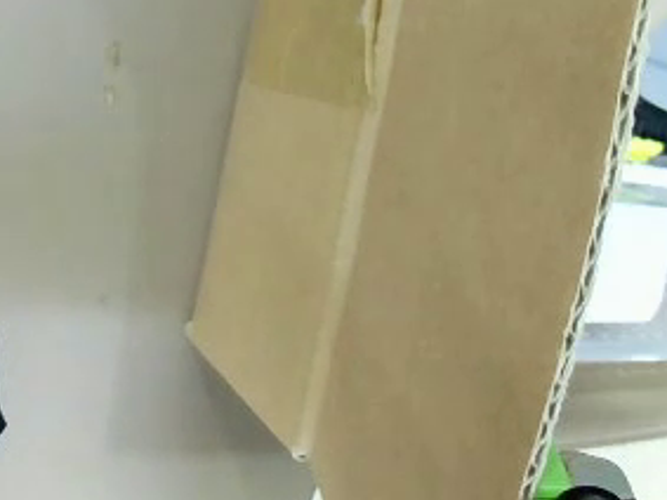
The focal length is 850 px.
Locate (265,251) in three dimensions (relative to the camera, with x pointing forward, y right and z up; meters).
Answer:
(0.266, -0.021, 0.000)

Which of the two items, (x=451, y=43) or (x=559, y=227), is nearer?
(x=559, y=227)

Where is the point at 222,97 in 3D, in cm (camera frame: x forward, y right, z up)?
(30.7, -4.0, 5.5)

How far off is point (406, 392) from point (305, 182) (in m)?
0.09

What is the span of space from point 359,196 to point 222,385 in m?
0.16

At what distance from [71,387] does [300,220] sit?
0.434ft

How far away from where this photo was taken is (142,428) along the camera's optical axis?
331 millimetres

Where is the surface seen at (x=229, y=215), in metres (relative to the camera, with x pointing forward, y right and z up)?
(0.300, -0.036, 0.012)

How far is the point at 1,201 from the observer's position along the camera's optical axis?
0.28 meters

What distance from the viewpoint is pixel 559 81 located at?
11.8cm

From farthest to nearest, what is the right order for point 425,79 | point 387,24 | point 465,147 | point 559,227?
point 387,24, point 425,79, point 465,147, point 559,227

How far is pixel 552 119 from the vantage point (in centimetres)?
11.9

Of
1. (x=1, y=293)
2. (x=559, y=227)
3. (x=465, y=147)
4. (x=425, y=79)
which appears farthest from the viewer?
(x=1, y=293)

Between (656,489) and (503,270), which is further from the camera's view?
(656,489)

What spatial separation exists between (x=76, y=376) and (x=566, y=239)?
241mm

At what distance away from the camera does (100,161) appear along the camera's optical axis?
293 mm

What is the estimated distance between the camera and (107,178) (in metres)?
0.30

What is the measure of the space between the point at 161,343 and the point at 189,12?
4.92 inches

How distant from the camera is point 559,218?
0.374 ft

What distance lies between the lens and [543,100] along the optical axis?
0.398ft

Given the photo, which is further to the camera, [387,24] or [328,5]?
[328,5]

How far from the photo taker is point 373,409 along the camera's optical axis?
17.3cm

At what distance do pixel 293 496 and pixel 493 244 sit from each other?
0.27m
